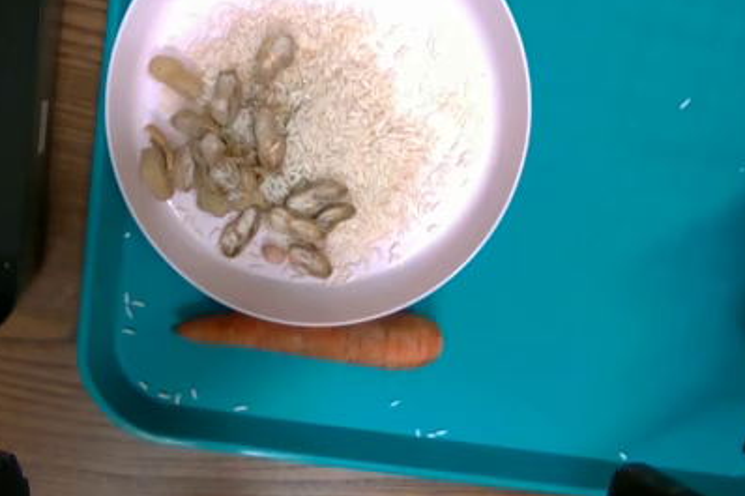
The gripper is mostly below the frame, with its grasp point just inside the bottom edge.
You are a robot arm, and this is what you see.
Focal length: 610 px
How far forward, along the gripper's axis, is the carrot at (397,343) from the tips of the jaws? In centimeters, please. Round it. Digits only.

17

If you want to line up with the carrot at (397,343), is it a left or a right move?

right

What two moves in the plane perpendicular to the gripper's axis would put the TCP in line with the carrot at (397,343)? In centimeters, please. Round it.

right 4, down 9

